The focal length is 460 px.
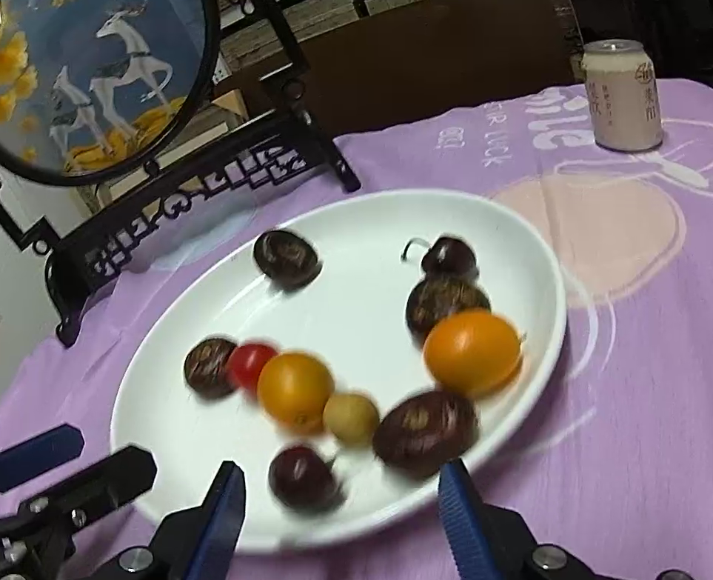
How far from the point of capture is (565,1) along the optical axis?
31.82 inches

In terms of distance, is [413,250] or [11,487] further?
[413,250]

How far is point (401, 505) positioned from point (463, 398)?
1.90 inches

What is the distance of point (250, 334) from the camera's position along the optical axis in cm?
30.0

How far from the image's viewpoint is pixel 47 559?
0.294 ft

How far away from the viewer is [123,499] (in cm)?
13.0

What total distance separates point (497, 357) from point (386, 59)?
1.041 meters

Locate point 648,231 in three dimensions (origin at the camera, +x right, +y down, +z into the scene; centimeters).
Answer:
(17.6, -4.2, 23.6)

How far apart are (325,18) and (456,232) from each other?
101.4 centimetres

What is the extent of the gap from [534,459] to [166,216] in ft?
1.566

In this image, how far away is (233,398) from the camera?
0.251 metres

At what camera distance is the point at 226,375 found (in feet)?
0.811

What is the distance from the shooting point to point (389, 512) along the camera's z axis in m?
0.131

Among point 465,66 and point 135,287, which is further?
point 465,66

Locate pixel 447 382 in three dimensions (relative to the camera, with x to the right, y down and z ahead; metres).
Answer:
(0.037, 0.037, 0.178)

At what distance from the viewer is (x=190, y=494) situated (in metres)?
0.192

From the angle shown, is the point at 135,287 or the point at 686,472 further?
the point at 135,287

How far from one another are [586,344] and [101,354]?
394 mm

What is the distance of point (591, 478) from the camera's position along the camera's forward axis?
0.144m

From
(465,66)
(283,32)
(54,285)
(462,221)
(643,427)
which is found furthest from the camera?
(465,66)

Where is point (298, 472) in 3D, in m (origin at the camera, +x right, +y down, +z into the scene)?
(-0.022, 0.068, 0.161)

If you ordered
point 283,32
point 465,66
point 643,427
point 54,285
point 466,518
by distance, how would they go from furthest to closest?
point 465,66 → point 54,285 → point 283,32 → point 643,427 → point 466,518

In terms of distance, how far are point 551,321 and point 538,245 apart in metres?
0.057
